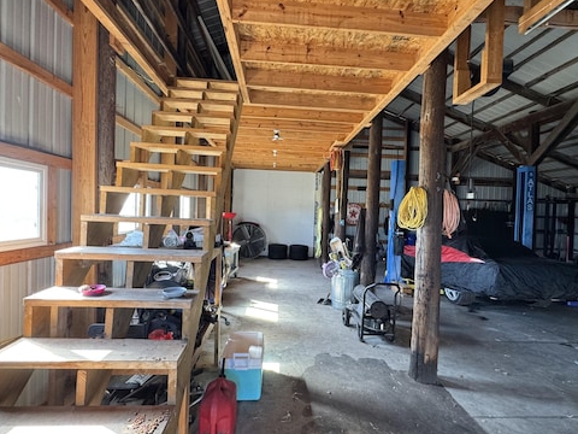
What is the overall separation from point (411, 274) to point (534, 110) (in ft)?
14.9

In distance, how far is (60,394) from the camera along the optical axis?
237 centimetres

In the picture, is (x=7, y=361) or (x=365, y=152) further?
(x=365, y=152)

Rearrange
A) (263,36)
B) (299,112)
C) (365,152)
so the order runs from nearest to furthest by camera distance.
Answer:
(263,36) → (299,112) → (365,152)

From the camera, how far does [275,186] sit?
12.3 meters

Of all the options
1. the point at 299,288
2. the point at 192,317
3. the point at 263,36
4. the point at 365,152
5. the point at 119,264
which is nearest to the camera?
the point at 192,317

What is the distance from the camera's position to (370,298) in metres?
4.49

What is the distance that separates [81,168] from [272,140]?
14.5ft

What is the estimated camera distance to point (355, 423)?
2573 mm

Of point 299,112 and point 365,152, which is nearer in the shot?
point 299,112

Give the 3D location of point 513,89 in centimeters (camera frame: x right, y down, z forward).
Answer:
(449, -254, 678)

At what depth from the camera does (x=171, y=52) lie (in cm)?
417

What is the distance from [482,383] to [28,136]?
4.29m

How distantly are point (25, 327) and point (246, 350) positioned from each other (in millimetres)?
1610

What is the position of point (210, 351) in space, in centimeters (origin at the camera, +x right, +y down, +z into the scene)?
(-87, 149, 379)

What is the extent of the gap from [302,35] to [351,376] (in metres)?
3.12

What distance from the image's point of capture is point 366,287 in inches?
176

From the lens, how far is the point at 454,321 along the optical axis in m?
5.31

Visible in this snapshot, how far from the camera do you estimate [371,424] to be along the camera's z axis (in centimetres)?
256

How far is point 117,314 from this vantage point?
2.03m

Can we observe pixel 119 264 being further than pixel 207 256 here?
Yes

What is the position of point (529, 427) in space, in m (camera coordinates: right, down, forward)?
(1.86, 1.62, 2.61)

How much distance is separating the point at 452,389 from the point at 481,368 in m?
0.72
